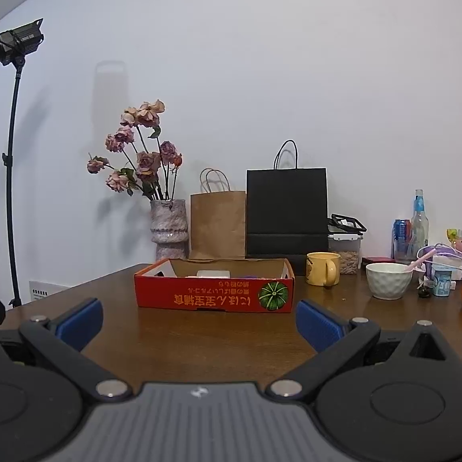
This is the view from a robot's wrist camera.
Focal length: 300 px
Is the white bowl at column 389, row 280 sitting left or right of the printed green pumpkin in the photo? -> right
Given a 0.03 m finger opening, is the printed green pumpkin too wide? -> Yes.
